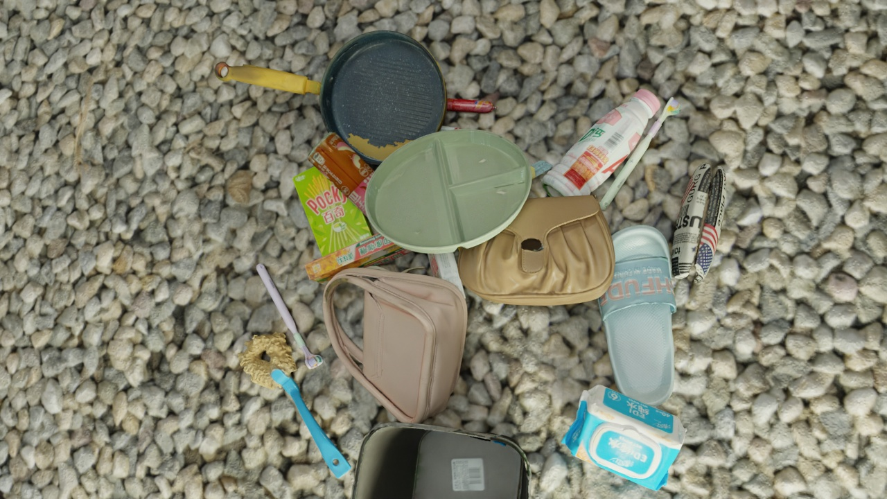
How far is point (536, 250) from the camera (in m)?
0.794
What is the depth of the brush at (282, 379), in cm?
93.1
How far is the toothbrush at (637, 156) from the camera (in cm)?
91.4
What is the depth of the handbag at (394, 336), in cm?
88.4
